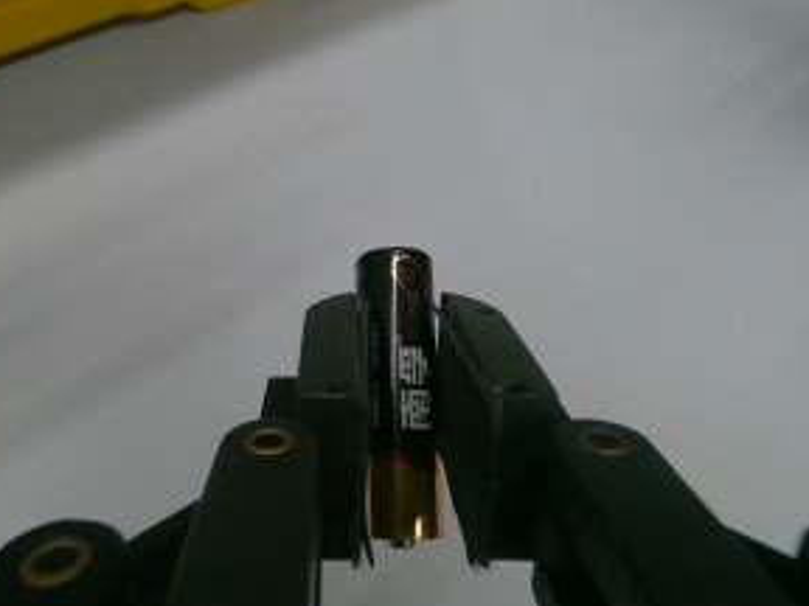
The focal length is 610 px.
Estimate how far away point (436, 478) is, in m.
0.085
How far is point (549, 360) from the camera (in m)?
0.182
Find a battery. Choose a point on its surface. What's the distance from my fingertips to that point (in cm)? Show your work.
Where the fingertips would meet: pixel (386, 352), depth ≈ 11.4 cm
Battery: pixel (394, 281), depth ≈ 9.1 cm
Forward = object depth - fingertip depth = 9.1 - 11.4 = -2.3 cm
Right of the fingertips ≈ -0.1 cm
Down from the fingertips ≈ -1.2 cm
Total distance = sqrt(forward^2 + right^2 + down^2) = sqrt((-2.3)^2 + (-0.1)^2 + (-1.2)^2) = 2.6 cm
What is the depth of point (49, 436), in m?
0.156
